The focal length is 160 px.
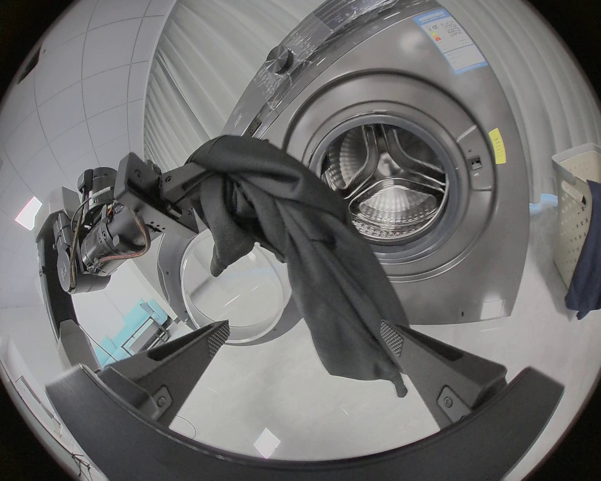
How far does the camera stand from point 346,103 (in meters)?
0.230

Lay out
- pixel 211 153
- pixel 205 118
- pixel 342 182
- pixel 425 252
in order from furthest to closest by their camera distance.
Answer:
pixel 205 118 > pixel 342 182 > pixel 425 252 > pixel 211 153

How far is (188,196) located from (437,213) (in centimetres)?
46.0

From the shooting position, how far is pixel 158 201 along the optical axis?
0.123 meters

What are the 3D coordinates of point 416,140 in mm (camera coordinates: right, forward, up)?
(363, 397, 313)

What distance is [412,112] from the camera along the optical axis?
0.185 m

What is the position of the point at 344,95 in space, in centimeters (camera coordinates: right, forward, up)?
(7.7, 22.1, 25.4)

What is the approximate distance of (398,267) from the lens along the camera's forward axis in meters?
0.371

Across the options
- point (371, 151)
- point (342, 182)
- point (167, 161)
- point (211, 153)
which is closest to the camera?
point (211, 153)

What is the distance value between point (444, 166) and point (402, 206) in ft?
1.229

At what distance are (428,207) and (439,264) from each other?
301 mm

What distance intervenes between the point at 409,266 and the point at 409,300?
0.125 meters

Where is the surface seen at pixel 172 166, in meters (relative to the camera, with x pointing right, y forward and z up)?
(-1.724, 1.707, 0.986)

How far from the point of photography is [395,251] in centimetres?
36.3

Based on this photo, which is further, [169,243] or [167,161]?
[167,161]

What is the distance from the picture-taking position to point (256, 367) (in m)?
0.677

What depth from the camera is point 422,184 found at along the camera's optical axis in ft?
1.505

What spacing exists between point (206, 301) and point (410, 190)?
2.421 feet

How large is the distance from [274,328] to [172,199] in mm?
439

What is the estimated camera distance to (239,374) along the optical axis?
26.60 inches

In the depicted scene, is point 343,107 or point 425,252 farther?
point 425,252

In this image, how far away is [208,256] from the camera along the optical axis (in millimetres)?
359

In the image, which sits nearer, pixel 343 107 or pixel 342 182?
pixel 343 107
